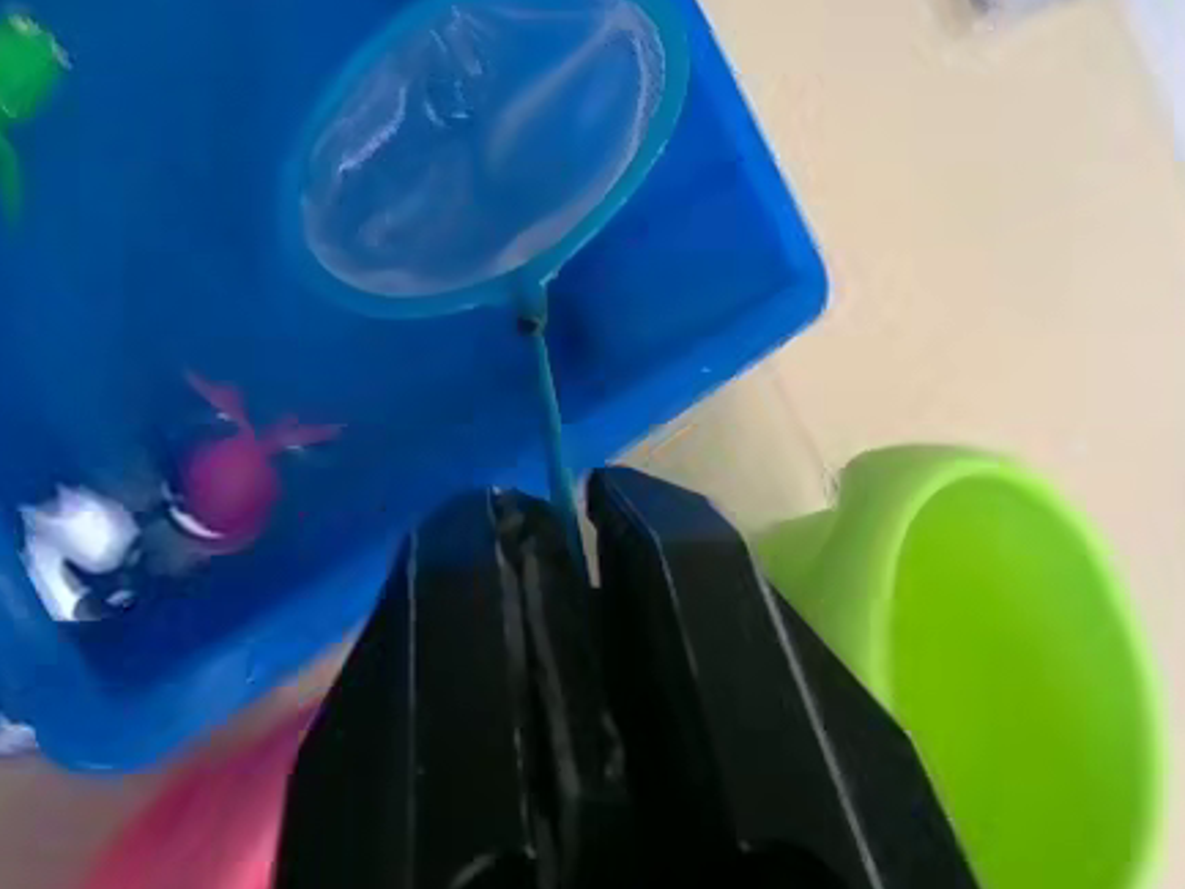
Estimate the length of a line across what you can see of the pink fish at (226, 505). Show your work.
Physical size ≈ 2.8 cm
Endpoints: (210, 550), (255, 429)
Size in pixels = √((255 − 210)² + (550 − 429)²) = 129 px
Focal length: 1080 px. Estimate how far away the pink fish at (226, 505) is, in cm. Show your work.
Depth = focal length × physical size / size in pixels = 1080 × 2.8 / 129 = 23.4 cm
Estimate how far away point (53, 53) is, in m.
0.212
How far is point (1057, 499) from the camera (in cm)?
26.2
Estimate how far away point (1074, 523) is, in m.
0.263
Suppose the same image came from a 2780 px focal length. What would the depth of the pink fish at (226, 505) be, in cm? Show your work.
Depth = focal length × physical size / size in pixels = 2780 × 2.8 / 129 = 60.3 cm
